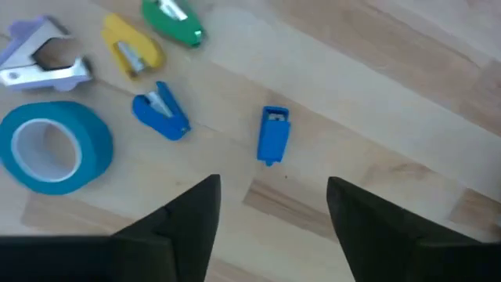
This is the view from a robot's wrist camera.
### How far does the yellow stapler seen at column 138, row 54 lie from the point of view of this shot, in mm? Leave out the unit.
158

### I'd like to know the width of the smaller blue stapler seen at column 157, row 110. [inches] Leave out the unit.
0.9

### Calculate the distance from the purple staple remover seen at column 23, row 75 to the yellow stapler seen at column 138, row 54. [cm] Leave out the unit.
7.7

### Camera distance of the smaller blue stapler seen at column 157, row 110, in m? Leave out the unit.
0.166

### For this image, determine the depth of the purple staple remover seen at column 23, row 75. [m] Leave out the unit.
0.162

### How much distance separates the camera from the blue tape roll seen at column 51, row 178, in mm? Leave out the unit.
166

